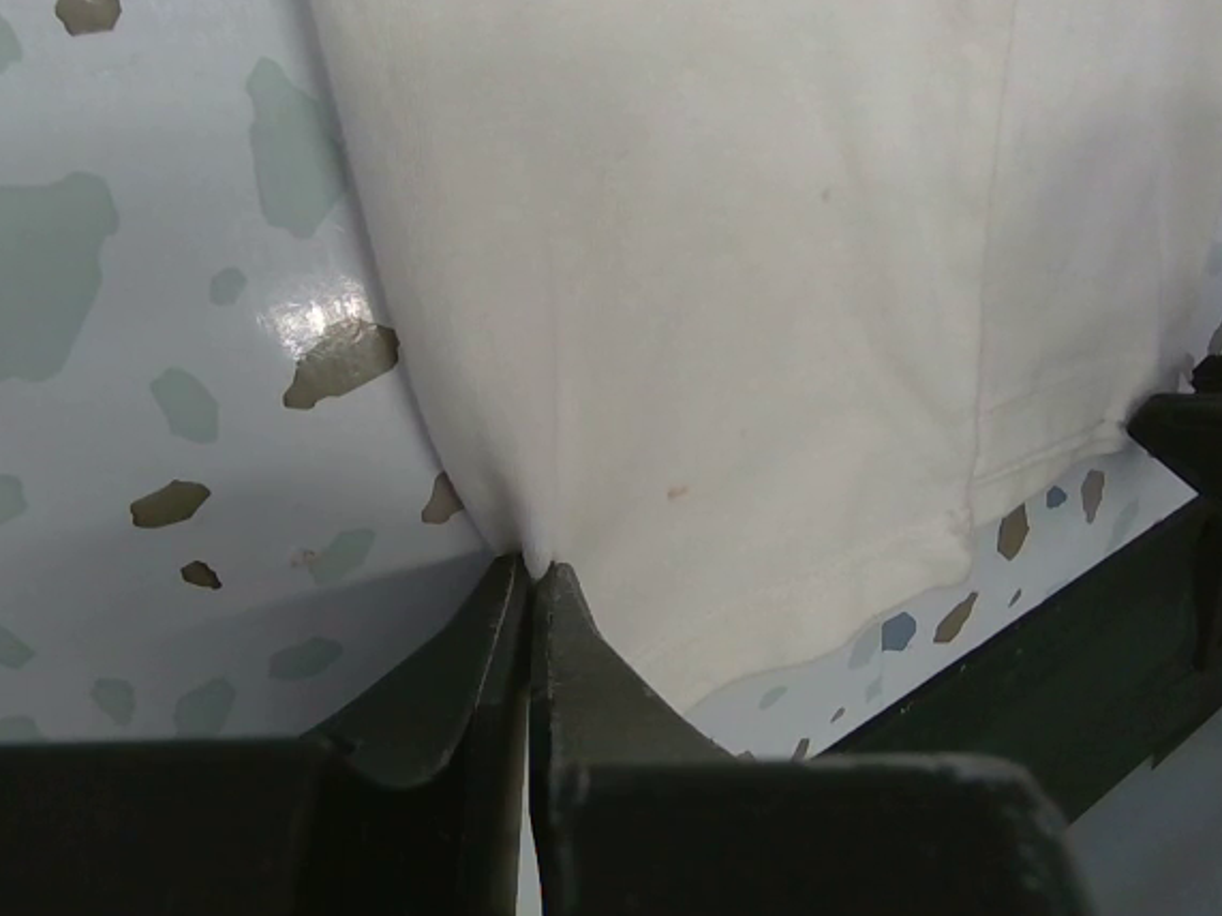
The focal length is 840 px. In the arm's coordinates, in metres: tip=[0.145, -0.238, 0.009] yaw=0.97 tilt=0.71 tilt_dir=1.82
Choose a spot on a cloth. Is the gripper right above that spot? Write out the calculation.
Cloth: at (709, 187)
Spot straight below the gripper: (523, 568)
Offset right in the picture ≈ 0.036 m
Offset up in the picture ≈ 0.066 m
Picture right, in the arm's axes = (cos(yaw), sin(yaw)) = (cos(0.97), sin(0.97)) = (0.565, 0.825)
Picture up, in the arm's axes = (-sin(yaw), cos(yaw)) = (-0.825, 0.565)
Move = offset right × picture right + offset up × picture up = 0.036 × (0.565, 0.825) + 0.066 × (-0.825, 0.565) = (-0.034, 0.067) m
Target = tip + move = (0.145, -0.238) + (-0.034, 0.067) = (0.111, -0.171) m
Length of the move = √((-0.034)² + 0.067²) = 0.075 m
Lined up (within 0.02 m)? 0.075 ≥ 0.02, so no
